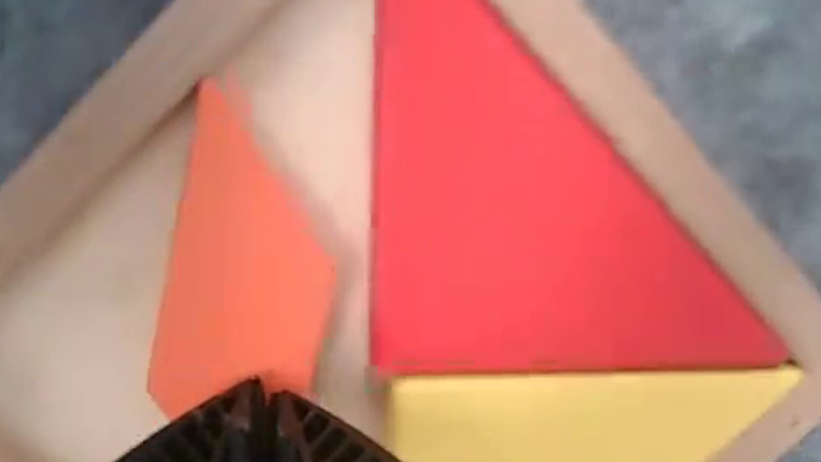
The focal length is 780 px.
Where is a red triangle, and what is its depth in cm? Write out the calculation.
Position in the image: (528, 255)
Opposite edges: (373, 312), (593, 123)
Apparent size = sqrt((593 - 373)**2 + (312 - 123)**2) = 290 px
Physical size ~ 4.4 cm
Distance from the camera = focal length * physical size / apparent size = 780 * 4.4 / 290 = 11.8 cm
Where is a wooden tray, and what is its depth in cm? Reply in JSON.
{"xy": [0, 376], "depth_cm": 12.5}
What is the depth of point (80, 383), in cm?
12.8
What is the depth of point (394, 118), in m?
0.114
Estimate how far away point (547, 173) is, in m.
0.118
